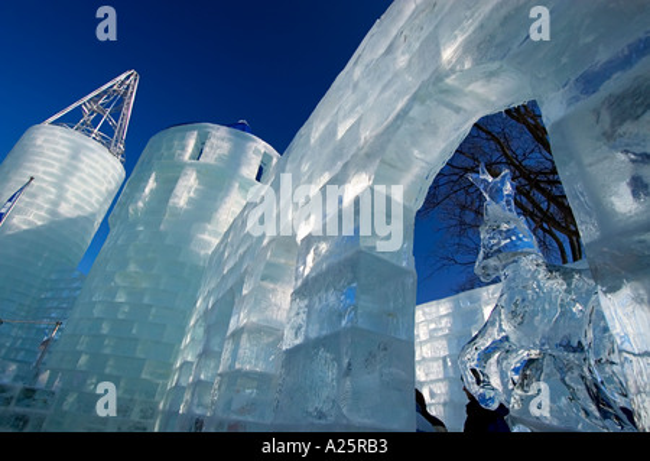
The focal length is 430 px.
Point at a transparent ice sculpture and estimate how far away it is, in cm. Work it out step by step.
Location: (540, 331)
Opposite edges: (480, 172), (578, 429)
Apparent size = √((578 − 480)² + (429 − 172)²) = 275 px
True size ≈ 160.0 cm
Distance = focal length × true size ÷ apparent size = 430 × 160.0 ÷ 275 = 250.2 cm
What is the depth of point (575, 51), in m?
2.138
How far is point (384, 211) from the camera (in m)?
2.971
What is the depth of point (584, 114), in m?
2.047
